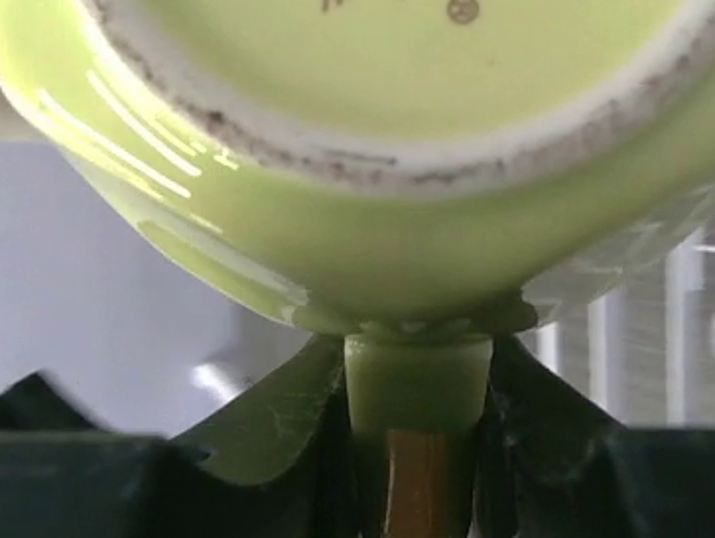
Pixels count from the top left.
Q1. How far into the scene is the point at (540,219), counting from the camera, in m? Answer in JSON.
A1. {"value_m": 0.067}

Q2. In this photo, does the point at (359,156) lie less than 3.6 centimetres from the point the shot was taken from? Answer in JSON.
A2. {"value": false}

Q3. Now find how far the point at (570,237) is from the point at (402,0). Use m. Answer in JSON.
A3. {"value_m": 0.025}

